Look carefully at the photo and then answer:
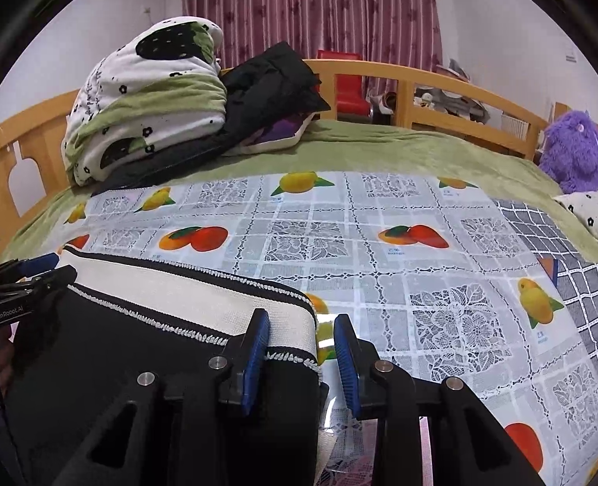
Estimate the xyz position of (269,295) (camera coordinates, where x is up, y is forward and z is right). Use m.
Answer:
(-0.029, 0.133, -0.017)

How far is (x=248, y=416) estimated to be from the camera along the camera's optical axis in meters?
0.06

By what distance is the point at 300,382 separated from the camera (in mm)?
85

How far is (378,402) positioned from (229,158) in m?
0.54

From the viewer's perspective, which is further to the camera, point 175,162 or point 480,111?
point 480,111

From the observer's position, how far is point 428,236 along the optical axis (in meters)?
0.24

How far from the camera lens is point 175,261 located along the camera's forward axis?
0.22 meters

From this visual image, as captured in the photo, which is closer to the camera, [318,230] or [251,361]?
[251,361]

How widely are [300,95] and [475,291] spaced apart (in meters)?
0.55

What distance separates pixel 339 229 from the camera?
0.842 feet

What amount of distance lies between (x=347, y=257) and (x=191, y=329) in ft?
0.49

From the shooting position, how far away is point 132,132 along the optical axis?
385 mm

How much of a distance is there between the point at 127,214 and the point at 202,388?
1.256ft

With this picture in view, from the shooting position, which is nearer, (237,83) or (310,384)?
(310,384)

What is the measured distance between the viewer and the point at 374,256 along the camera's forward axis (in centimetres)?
21.9

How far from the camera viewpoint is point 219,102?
43.5 cm

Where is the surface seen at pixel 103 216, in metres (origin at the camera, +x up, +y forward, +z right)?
(0.055, 0.334, -0.359)

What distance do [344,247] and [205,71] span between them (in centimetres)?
50.6

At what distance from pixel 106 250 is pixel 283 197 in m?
0.25

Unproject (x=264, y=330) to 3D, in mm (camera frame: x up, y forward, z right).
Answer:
(-38, 100, -15)

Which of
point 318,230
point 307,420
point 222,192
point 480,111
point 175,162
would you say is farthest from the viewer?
point 480,111

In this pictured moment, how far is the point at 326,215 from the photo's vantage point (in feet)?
0.92

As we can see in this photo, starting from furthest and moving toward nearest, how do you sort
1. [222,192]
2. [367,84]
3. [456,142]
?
1. [367,84]
2. [456,142]
3. [222,192]
